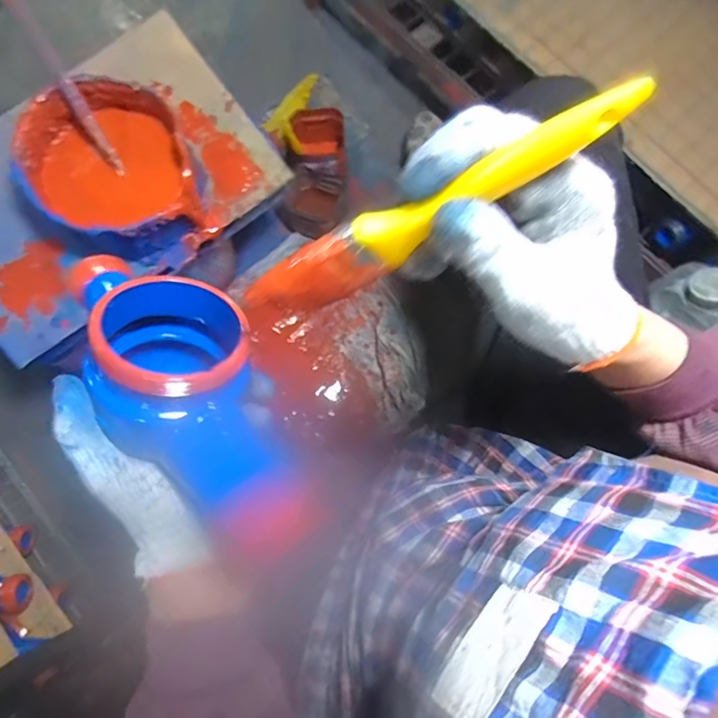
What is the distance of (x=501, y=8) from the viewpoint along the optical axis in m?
0.694

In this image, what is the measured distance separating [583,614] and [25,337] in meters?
0.584

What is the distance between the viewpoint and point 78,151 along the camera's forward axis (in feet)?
1.784

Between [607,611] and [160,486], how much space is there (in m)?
0.233

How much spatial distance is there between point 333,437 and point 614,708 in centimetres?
59.1

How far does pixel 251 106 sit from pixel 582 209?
88.7cm

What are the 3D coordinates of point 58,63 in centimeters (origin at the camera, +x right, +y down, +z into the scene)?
(-28.7, -28.2, 47.6)

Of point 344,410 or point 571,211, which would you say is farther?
point 344,410

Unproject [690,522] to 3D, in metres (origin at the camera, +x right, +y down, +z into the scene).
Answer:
(0.138, 0.068, 0.208)

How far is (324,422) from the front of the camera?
0.746m

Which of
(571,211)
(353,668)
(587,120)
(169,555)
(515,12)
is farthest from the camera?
(515,12)

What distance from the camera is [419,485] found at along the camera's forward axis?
41.2cm

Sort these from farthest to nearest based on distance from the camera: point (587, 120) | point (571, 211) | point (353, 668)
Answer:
point (353, 668) > point (571, 211) > point (587, 120)

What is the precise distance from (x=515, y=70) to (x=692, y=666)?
76.8cm

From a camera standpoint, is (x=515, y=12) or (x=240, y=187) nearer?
(x=240, y=187)

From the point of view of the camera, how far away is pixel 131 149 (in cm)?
53.8

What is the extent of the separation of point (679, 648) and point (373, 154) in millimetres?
839

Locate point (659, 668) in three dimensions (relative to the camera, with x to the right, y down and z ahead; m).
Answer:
(0.096, 0.099, 0.159)

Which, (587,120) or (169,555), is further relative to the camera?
(169,555)

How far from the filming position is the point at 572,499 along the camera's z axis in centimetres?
25.4

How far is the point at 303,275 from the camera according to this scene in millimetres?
230

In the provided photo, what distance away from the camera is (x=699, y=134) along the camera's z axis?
0.622 meters

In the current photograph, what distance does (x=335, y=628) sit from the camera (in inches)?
15.68
